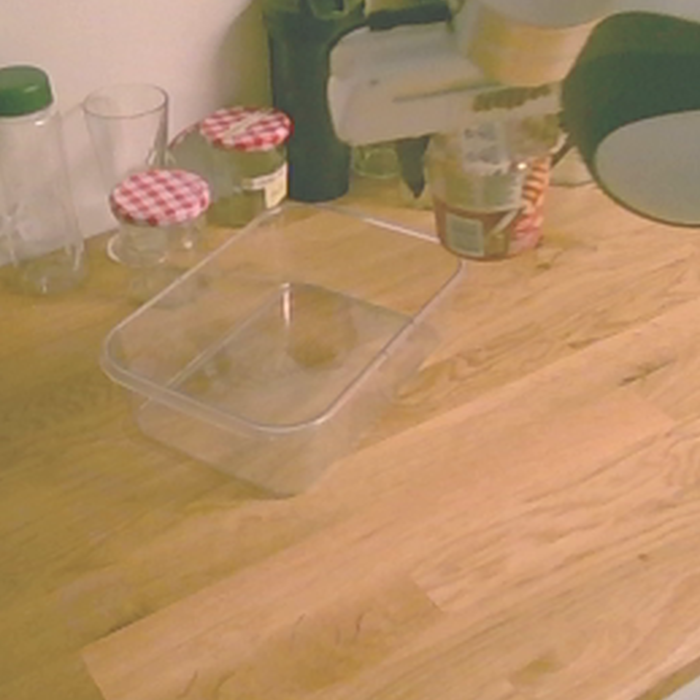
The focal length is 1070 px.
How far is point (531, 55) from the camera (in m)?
0.508
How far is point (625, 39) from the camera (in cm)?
39.2
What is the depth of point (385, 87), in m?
0.559
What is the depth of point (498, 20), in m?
0.494
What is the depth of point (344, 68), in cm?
56.0
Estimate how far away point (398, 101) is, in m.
0.575
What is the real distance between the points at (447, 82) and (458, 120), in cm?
3.7
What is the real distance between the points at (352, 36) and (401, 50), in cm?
2.6
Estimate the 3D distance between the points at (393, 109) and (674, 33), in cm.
21.6
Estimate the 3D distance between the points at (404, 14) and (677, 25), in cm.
17.8
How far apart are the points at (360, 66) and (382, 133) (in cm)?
6.2
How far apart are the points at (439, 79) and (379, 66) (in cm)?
3.7
